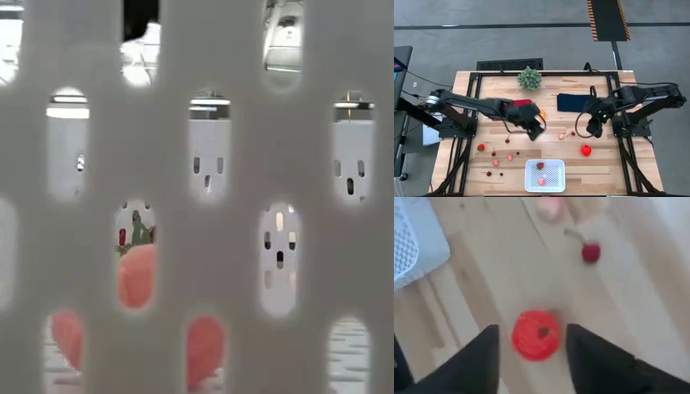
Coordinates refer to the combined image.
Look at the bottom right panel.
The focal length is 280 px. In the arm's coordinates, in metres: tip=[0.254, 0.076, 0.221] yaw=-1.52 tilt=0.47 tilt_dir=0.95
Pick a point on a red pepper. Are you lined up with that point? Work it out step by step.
Red pepper: pixel (533, 336)
Spot straight below the gripper: (589, 288)
Gap right in the picture ≈ -0.055 m
Gap up in the picture ≈ -0.052 m
Picture right, in the arm's axes = (cos(yaw), sin(yaw)) = (cos(-1.52), sin(-1.52)) = (0.051, -0.999)
Picture up, in the arm's axes = (-sin(yaw), cos(yaw)) = (0.999, 0.051)
Move = gap right × picture right + gap up × picture up = -0.055 × (0.051, -0.999) + (-0.052) × (0.999, 0.051) = (-0.055, 0.052) m
Target = tip + move = (0.254, 0.076) + (-0.055, 0.052) = (0.199, 0.128) m
Distance to move = √((-0.055)² + 0.052²) = 0.076 m
Lined up (within 0.02 m)? 0.076 ≥ 0.02, so no
